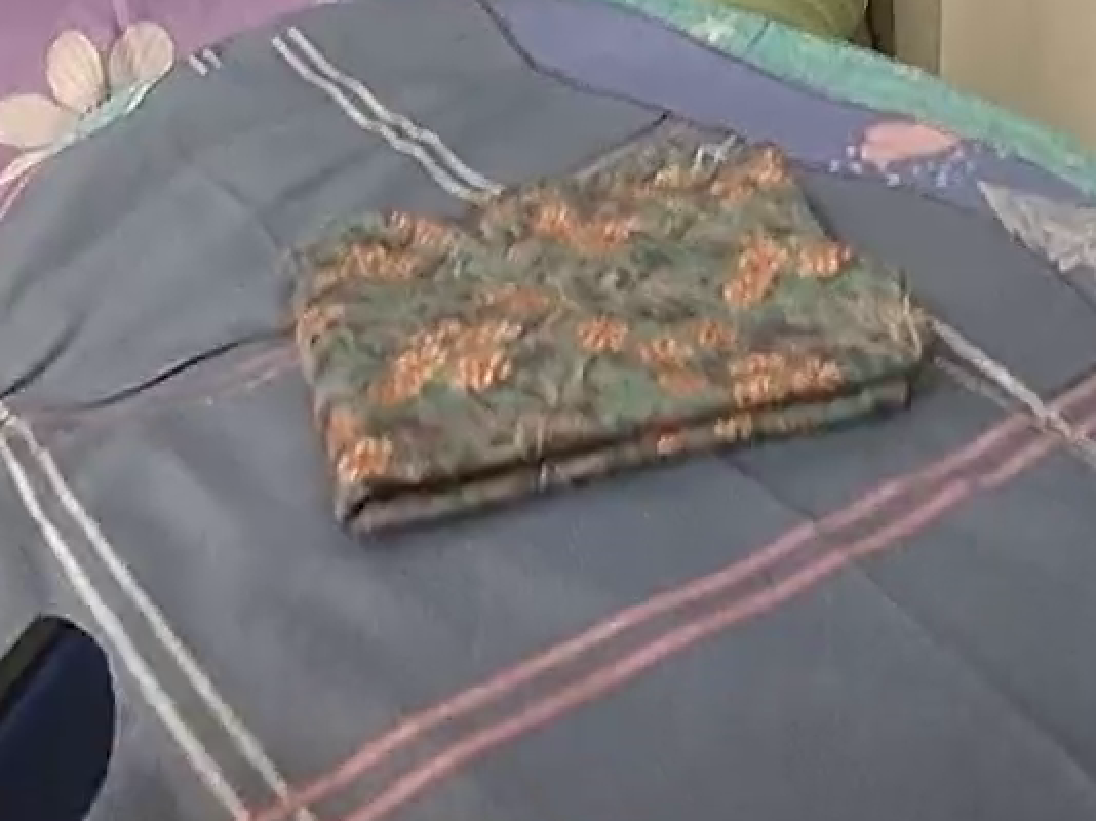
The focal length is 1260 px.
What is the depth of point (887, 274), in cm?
48.2
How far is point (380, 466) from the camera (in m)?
0.398
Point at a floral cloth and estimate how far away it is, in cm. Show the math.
Pixel: (668, 302)
Opposite edges: (310, 384), (859, 254)
Apparent span = sqrt((859 - 310)**2 + (384 - 254)**2) = 564 px
Actual span ~ 21.9 cm
Distance = focal length * actual span / apparent span = 1260 * 21.9 / 564 = 48.9 cm
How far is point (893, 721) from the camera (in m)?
0.323
